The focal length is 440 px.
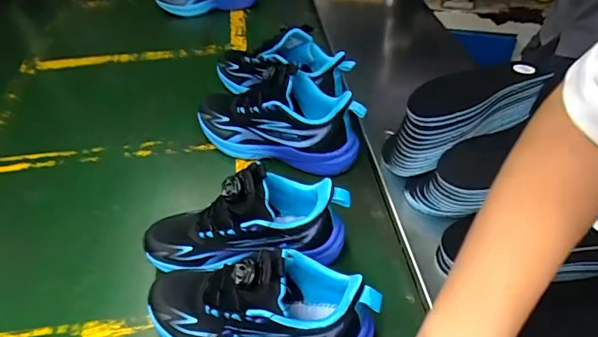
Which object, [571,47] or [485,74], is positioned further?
[571,47]

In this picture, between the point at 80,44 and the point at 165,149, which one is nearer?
the point at 165,149

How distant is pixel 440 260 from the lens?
0.48 meters

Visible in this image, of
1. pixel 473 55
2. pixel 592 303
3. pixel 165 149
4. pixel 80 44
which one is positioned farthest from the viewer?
pixel 80 44

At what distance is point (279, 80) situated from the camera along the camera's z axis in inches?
22.97

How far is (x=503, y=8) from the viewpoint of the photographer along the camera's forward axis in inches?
51.31

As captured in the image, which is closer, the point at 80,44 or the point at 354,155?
the point at 354,155

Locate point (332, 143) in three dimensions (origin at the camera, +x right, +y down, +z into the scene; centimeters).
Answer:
(4.5, -3.4, 60.2)

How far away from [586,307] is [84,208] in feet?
2.00

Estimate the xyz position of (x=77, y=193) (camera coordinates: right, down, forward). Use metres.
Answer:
(-0.320, 0.036, 0.635)

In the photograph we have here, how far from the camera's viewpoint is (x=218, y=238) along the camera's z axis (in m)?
0.47

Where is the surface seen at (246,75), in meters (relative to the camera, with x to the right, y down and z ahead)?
(-0.089, -0.157, 0.749)

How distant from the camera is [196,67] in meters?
0.84

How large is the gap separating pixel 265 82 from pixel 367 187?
0.20 metres

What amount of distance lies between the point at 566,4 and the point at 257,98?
0.67 meters

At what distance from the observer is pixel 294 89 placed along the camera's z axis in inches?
24.78

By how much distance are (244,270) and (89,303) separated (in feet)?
0.81

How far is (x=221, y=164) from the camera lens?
0.67 m

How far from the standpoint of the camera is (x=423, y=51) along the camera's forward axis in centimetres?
143.7

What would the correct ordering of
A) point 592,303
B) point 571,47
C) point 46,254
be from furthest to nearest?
point 571,47 → point 46,254 → point 592,303

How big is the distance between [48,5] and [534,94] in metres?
1.52

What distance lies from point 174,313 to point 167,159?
1.001ft

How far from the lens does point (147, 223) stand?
0.59 m
